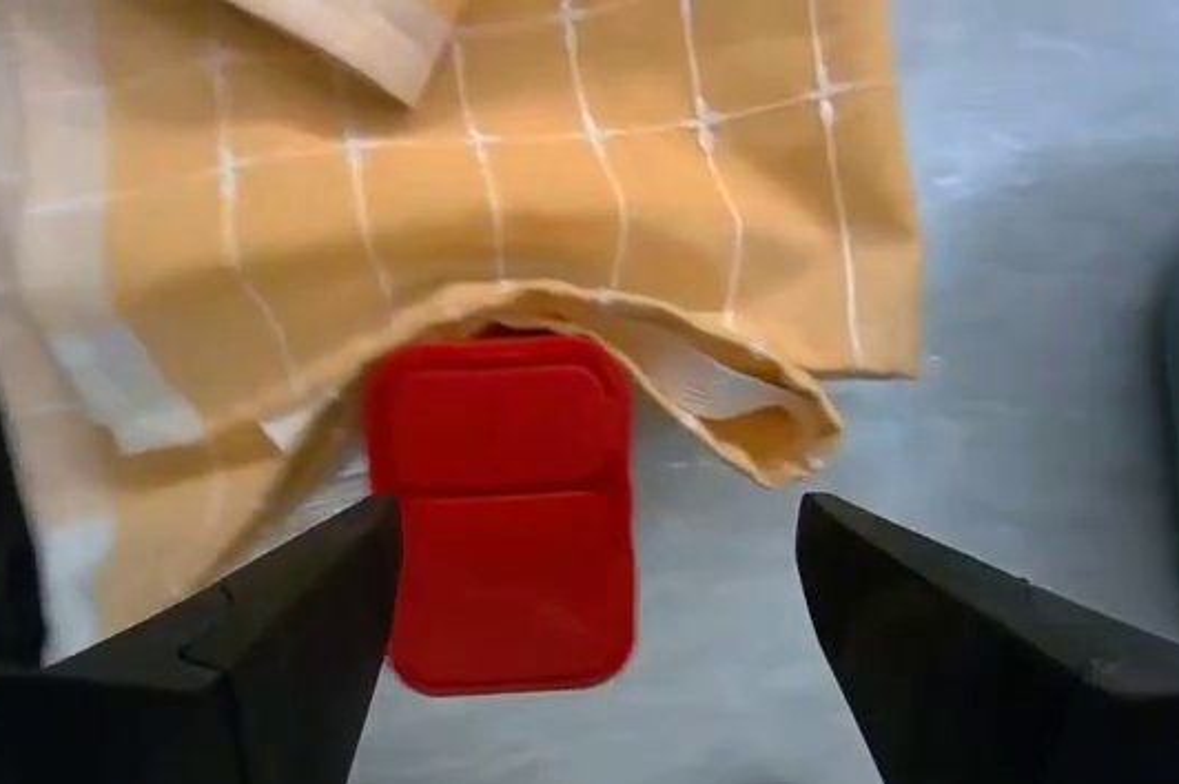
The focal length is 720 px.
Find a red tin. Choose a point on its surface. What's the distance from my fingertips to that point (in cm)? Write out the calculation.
Where the fingertips would meet: pixel (607, 530), depth ≈ 11.0 cm
Red tin: pixel (504, 521), depth ≈ 12.3 cm
Forward = object depth - fingertip depth = 12.3 - 11.0 = 1.3 cm
Right of the fingertips ≈ -1.6 cm
Down from the fingertips ≈ 0.1 cm
Total distance = √(forward² + right² + down²) = √(1.3² + (-1.6)² + 0.1²) = 2.1 cm
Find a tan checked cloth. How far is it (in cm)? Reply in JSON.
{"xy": [493, 200], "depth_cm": 17.9}
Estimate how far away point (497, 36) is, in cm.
17.9
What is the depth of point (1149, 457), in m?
0.211
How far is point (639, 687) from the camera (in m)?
0.218
